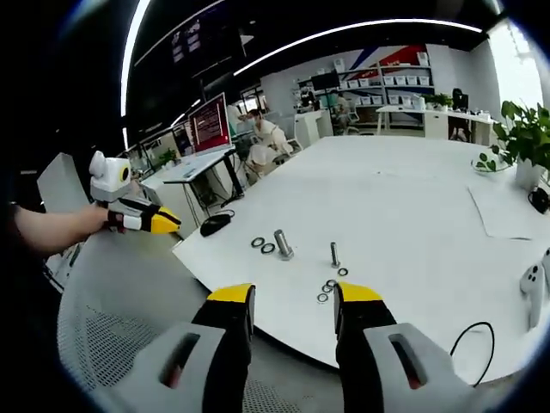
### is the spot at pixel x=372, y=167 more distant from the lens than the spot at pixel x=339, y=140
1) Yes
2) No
2)

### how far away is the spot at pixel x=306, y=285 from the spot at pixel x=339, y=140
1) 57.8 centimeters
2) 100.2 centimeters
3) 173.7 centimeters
2)

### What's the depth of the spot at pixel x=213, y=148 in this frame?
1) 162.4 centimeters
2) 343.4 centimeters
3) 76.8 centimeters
3)

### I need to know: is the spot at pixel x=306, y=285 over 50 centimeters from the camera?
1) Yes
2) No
2)

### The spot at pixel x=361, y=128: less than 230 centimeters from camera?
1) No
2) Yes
1)

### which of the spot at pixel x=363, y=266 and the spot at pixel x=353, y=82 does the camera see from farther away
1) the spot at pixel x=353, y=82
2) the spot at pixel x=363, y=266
1)

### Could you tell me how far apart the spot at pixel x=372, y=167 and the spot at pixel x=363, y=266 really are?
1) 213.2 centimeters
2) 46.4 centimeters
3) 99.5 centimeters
2)

